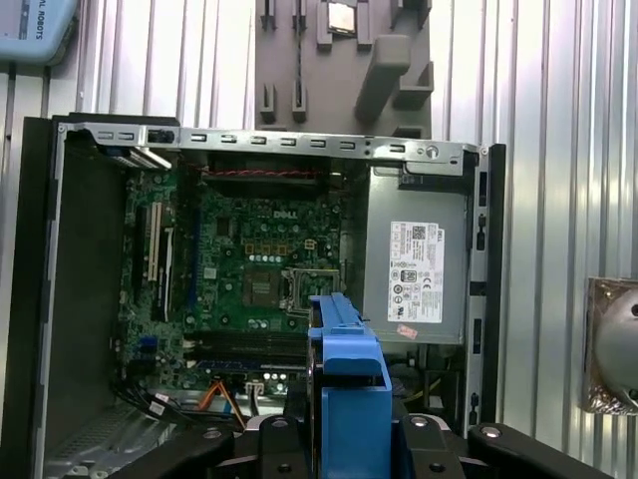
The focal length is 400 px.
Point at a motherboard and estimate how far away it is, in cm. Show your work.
Pixel: (226, 259)
Edge pixels: (121, 273), (342, 288)
Span in the image = √((342 - 121)² + (288 - 273)²) = 222 px
Physical span ≈ 24.7 cm
Distance from the camera = focal length × physical span / span in the image = 400 × 24.7 / 222 = 44.5 cm
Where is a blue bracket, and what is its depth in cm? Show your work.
Pixel: (355, 411)
Edge pixels: (321, 389), (390, 383)
Span in the image = √((390 - 321)² + (389 - 383)²) = 69 px
Physical span ≈ 2.1 cm
Distance from the camera = focal length × physical span / span in the image = 400 × 2.1 / 69 = 12.2 cm
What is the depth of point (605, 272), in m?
0.48
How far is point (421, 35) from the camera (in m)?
0.47
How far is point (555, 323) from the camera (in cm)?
47.2
